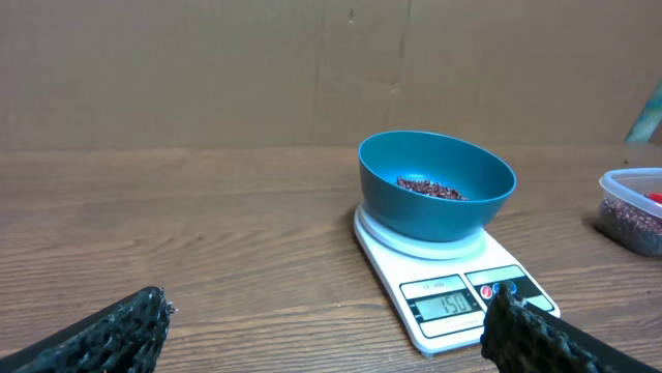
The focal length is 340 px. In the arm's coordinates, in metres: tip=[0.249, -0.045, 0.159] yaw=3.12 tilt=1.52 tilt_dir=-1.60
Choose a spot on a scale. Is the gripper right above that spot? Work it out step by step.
Scale: at (442, 276)
Spot straight below the gripper: below the image
Offset right in the image ≈ 0.123 m
Offset up in the image ≈ 0.179 m
Image right, in the arm's axes = (cos(yaw), sin(yaw)) = (cos(3.12), sin(3.12)) = (-1.000, 0.022)
Image up, in the arm's axes = (-sin(yaw), cos(yaw)) = (-0.022, -1.000)
Move = offset right × image right + offset up × image up = 0.123 × (-1.000, 0.022) + 0.179 × (-0.022, -1.000) = (-0.127, -0.176) m
Goal = tip + move = (0.249, -0.045) + (-0.127, -0.176) = (0.122, -0.221) m
Length of the move = √((-0.127)² + (-0.176)²) = 0.217 m
Lined up (within 0.02 m)? 0.217 ≥ 0.02, so no
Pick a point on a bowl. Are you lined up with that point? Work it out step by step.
Bowl: at (410, 154)
Spot straight below the gripper: below the image
Offset right in the image ≈ 0.112 m
Offset up in the image ≈ 0.342 m
Image right, in the arm's axes = (cos(yaw), sin(yaw)) = (cos(3.12), sin(3.12)) = (-1.000, 0.022)
Image up, in the arm's axes = (-sin(yaw), cos(yaw)) = (-0.022, -1.000)
Move = offset right × image right + offset up × image up = 0.112 × (-1.000, 0.022) + 0.342 × (-0.022, -1.000) = (-0.120, -0.340) m
Goal = tip + move = (0.249, -0.045) + (-0.120, -0.340) = (0.129, -0.385) m
Length of the move = √((-0.120)² + (-0.340)²) = 0.361 m
Lined up (within 0.02 m)? 0.361 ≥ 0.02, so no
